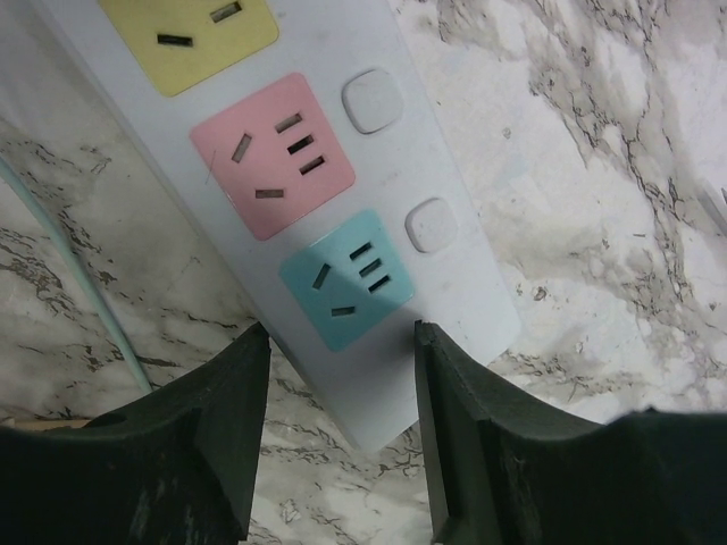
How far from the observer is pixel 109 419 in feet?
0.244

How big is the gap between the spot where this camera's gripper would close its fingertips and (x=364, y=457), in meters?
0.072

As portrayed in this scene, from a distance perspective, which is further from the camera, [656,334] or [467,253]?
[656,334]

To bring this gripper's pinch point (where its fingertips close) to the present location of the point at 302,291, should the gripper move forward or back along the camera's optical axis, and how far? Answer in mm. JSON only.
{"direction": "back", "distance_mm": 21}

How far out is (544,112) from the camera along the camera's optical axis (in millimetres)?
186

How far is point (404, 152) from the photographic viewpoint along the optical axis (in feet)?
0.424

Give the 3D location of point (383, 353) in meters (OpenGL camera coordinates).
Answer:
(0.005, -0.025, -0.143)

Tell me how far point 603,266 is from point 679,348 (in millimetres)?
87

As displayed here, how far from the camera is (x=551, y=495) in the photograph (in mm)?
47

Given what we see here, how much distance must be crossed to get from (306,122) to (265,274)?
0.042m

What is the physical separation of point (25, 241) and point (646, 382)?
0.966 ft

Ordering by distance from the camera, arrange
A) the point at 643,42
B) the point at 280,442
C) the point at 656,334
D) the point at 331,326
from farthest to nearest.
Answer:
1. the point at 656,334
2. the point at 643,42
3. the point at 280,442
4. the point at 331,326

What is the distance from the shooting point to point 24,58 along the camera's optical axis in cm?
12.1

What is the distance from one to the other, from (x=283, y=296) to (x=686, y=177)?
0.220 metres

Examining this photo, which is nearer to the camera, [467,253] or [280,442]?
[467,253]

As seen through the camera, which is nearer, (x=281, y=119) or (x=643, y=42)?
(x=281, y=119)

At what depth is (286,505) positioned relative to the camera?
181mm

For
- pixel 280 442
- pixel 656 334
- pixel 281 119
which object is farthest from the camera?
pixel 656 334

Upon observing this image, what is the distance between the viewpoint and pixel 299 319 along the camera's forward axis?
13.0cm

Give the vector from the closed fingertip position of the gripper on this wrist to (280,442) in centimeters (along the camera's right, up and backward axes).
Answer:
(-2.8, -4.6, -2.5)

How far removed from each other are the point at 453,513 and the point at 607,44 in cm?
20.1

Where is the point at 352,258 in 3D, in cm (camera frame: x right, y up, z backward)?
(-0.4, 0.5, -13.1)

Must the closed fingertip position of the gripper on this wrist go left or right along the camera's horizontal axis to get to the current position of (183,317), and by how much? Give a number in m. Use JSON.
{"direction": "left", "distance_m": 0.057}

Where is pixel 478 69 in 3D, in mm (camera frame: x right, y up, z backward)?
(43, 80, -171)

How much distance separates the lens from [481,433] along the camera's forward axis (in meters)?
0.061

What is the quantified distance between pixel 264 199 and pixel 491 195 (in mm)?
105

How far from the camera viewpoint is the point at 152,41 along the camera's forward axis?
0.100m
